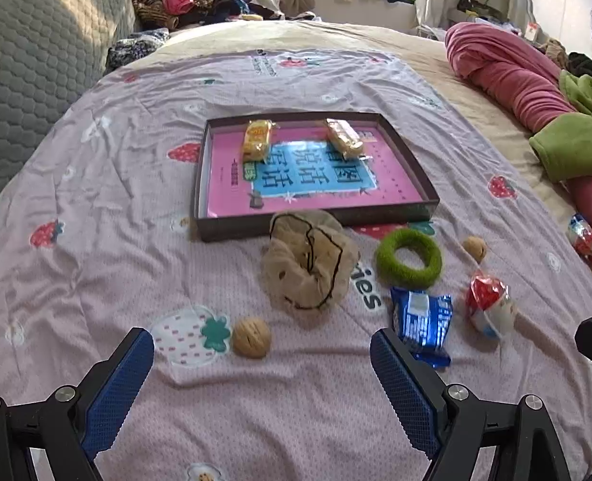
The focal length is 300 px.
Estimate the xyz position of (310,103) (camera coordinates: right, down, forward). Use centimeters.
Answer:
(3.3, -26.8, 53.5)

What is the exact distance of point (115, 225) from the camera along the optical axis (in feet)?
1.068

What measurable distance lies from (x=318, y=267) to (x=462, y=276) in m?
0.177

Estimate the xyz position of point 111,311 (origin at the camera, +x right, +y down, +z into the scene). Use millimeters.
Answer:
(-185, 72, 250)

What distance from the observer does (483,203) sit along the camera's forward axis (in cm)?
38.6

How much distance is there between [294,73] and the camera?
2.103ft

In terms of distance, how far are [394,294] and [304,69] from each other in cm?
63.9

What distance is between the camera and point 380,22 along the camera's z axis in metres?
2.230

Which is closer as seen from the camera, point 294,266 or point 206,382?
point 206,382

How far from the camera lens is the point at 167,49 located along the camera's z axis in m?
0.951

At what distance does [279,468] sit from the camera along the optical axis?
17.5 centimetres

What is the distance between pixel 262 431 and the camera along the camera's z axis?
0.642 ft

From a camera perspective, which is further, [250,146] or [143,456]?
[250,146]

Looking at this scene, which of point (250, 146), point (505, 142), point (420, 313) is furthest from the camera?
point (505, 142)

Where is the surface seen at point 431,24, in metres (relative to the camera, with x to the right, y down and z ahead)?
(1.393, -2.100, 2.092)

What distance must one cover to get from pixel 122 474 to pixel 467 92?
3.617ft

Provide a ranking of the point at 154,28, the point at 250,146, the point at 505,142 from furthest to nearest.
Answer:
the point at 154,28
the point at 505,142
the point at 250,146

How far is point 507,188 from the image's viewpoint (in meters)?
0.417

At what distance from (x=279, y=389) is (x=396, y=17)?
3218mm

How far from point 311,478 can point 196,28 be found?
1.777m

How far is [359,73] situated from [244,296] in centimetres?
66.5

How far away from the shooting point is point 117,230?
32.1 centimetres

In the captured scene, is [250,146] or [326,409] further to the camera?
[250,146]
